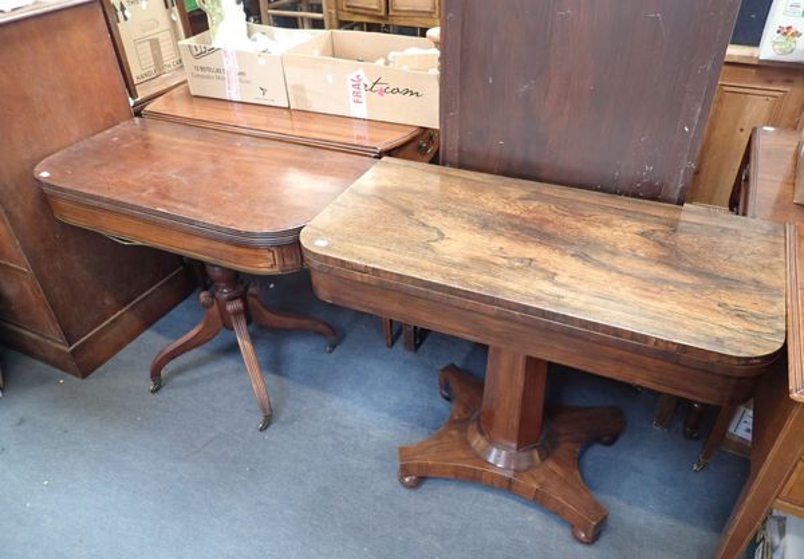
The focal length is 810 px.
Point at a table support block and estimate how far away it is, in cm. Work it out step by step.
Location: (544, 457)
Endpoints: (402, 447), (606, 511)
Span in pixels = sqrt((606 - 402)^2 + (511 - 447)^2) = 214 px
Physical span ≈ 47.7 cm
Depth = focal length * physical span / span in pixels = 810 * 47.7 / 214 = 180.5 cm
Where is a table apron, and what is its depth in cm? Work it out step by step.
Location: (540, 337)
Endpoints: (315, 280), (749, 393)
Span in pixels = sqrt((749 - 315)^2 + (393 - 280)^2) = 448 px
Physical span ≈ 76.9 cm
Depth = focal length * physical span / span in pixels = 810 * 76.9 / 448 = 139.0 cm
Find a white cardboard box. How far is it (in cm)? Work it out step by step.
Location: (361, 78)
Endpoints: (283, 62), (437, 95)
Span in pixels = sqrt((437 - 283)^2 + (95 - 62)^2) = 157 px
Physical span ≈ 37.8 cm
Depth = focal length * physical span / span in pixels = 810 * 37.8 / 157 = 195.0 cm
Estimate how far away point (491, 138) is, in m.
1.653
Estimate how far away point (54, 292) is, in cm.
200.8
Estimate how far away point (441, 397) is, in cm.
205.2
